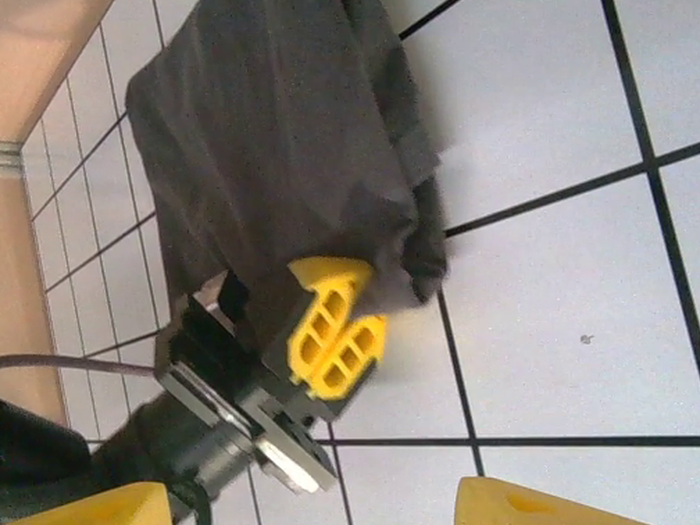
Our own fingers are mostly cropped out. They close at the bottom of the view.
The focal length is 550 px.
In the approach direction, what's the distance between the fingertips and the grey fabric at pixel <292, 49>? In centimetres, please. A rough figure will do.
21
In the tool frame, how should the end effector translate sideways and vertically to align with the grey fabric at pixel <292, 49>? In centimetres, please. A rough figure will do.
left 1, up 7
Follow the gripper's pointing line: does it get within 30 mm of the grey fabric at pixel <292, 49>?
No.
